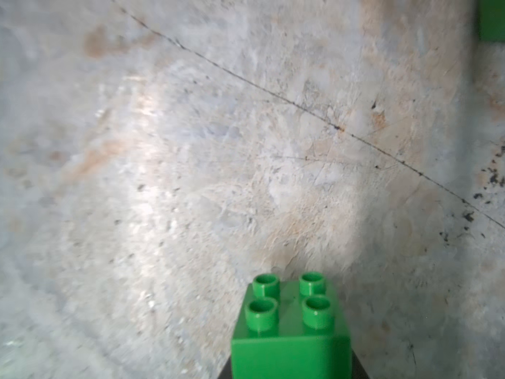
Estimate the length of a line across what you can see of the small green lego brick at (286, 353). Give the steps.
Real size ≈ 3.3 cm
Opposite edges: (231, 353), (352, 353)
Size in the image = 352 − 231 = 121 px
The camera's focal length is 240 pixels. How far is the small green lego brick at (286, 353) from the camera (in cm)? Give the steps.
Distance = focal length × real size ÷ size in the image = 240 × 3.3 ÷ 121 = 6.5 cm
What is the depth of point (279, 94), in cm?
10.8
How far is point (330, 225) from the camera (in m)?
0.114
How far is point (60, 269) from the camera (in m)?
0.102
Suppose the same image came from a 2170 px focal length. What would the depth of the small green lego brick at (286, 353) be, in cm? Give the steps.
Distance = focal length × real size ÷ size in the image = 2170 × 3.3 ÷ 121 = 59.2 cm
